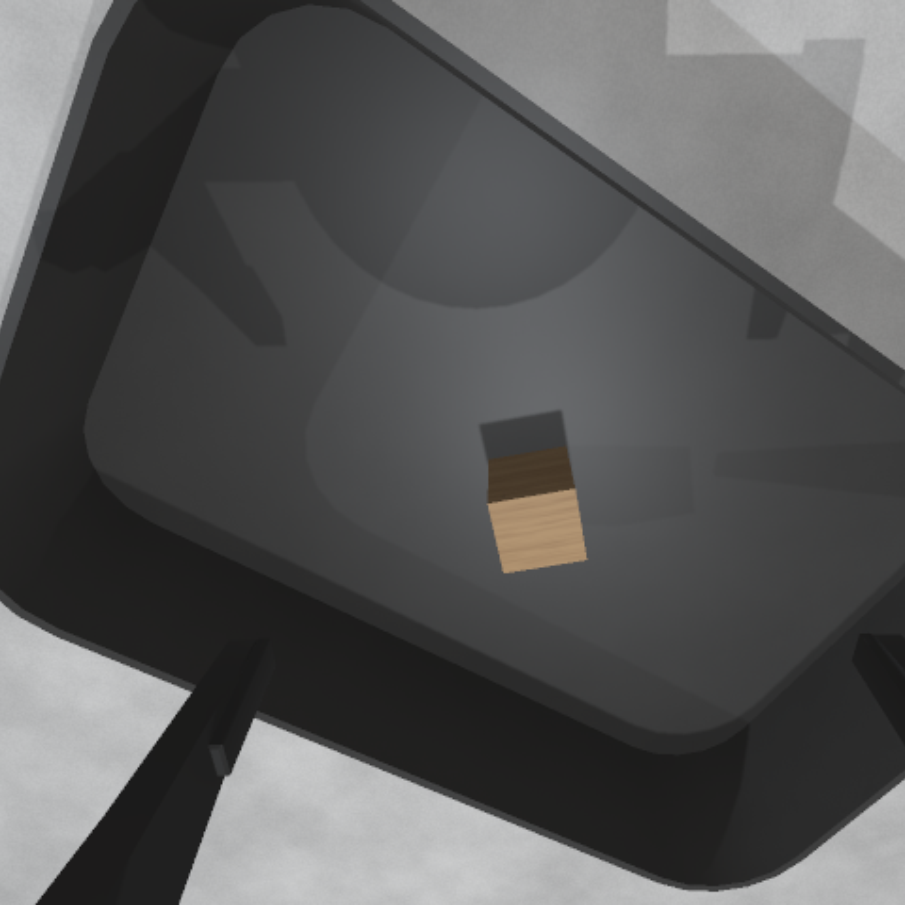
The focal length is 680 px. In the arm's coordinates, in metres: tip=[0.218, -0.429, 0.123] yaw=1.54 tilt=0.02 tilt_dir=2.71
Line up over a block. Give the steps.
Block: pixel (534, 510)
Spot straight below the gripper: (545, 501)
Error right in the picture: about -0.002 m
Error up in the picture: about -0.002 m
Picture right, in the arm's axes = (cos(yaw), sin(yaw)) = (cos(1.54), sin(1.54)) = (0.031, 1.000)
Picture up, in the arm's axes = (-sin(yaw), cos(yaw)) = (-1.000, 0.031)
Move = error right * picture right + error up * picture up = -0.002 * (0.031, 1.000) + (-0.002) * (-1.000, 0.031) = (0.002, -0.002) m
Target = tip + move = (0.218, -0.429) + (0.002, -0.002) = (0.220, -0.431) m
Distance to move = sqrt(0.002^2 + (-0.002)^2) = 0.003 m
Lined up to begin with (within 0.02 m)? 0.003 < 0.02, so yes
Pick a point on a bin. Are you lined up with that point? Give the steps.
Bin: pixel (428, 321)
Spot straight below the gripper: (545, 501)
Error right in the picture: about -0.029 m
Error up in the picture: about 0.040 m
Picture right, in the arm's axes = (cos(yaw), sin(yaw)) = (cos(1.54), sin(1.54)) = (0.031, 1.000)
Picture up, in the arm's axes = (-sin(yaw), cos(yaw)) = (-1.000, 0.031)
Move = error right * picture right + error up * picture up = -0.029 * (0.031, 1.000) + 0.040 * (-1.000, 0.031) = (-0.041, -0.028) m
Target = tip + move = (0.218, -0.429) + (-0.041, -0.028) = (0.177, -0.457) m
Distance to move = sqrt((-0.041)^2 + (-0.028)^2) = 0.050 m
Lined up (within 0.02 m)? 0.050 >= 0.02, so no
